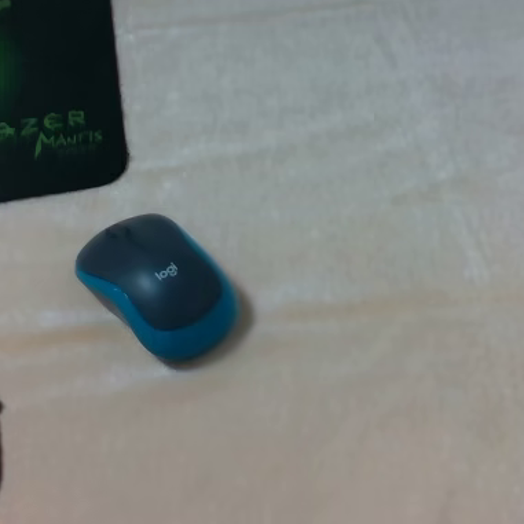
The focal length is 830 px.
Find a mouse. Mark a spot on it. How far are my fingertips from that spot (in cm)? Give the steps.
Where the fingertips would meet: at (314, 412), depth ≈ 12.0 cm
Mouse: at (143, 266), depth ≈ 40.3 cm
Forward = object depth - fingertip depth = 40.3 - 12.0 = 28.3 cm
Right of the fingertips ≈ -7.2 cm
Down from the fingertips ≈ 0.2 cm
Distance = sqrt(forward^2 + right^2 + down^2) = sqrt(28.3^2 + (-7.2)^2 + 0.2^2) = 29.2 cm
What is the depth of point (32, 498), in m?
0.366
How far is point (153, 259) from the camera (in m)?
0.404
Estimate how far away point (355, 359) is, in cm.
40.3
